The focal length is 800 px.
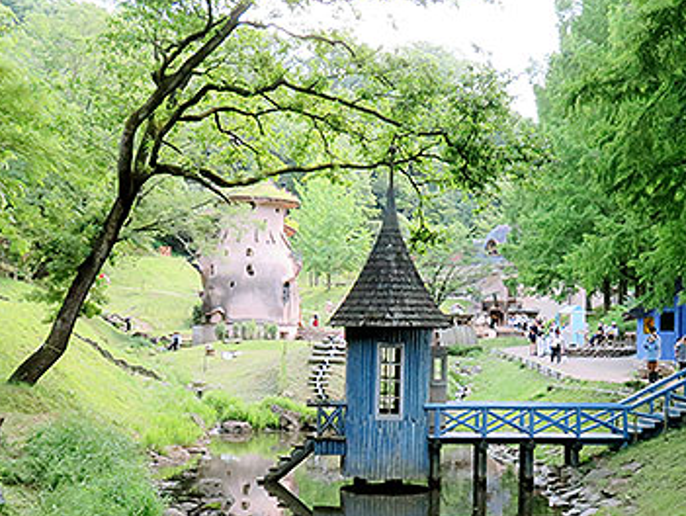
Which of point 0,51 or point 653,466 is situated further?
point 0,51

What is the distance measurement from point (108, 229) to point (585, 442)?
11809 millimetres

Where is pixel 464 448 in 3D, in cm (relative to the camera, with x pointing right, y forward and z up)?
(370, 2402, -582)

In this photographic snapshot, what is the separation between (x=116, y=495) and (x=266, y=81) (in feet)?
29.9

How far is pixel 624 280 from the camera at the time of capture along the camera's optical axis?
28.1 metres

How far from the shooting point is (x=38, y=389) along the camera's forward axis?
19.2 metres

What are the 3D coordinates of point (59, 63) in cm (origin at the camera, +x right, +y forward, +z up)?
(-1558, 4497, 1068)

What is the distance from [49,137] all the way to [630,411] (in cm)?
1474

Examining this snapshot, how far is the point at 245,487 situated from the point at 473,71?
10.3m

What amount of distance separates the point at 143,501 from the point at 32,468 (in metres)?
2.17

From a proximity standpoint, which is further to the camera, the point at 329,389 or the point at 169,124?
the point at 329,389

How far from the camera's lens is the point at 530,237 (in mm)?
29585

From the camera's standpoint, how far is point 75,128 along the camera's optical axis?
20.2 metres

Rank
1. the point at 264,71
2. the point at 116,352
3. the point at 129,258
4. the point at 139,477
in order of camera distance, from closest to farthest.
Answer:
the point at 139,477 → the point at 264,71 → the point at 116,352 → the point at 129,258

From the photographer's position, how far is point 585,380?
24381mm

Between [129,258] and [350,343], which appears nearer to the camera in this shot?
[350,343]

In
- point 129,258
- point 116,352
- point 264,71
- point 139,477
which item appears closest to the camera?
point 139,477

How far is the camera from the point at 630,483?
14.8 meters

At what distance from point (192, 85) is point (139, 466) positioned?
9.29 meters

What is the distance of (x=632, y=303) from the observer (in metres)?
23.9

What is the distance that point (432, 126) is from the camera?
1661cm

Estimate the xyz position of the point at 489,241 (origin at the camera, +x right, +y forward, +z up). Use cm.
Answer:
(1032, 5581, 115)

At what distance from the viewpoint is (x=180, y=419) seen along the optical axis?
2278 centimetres
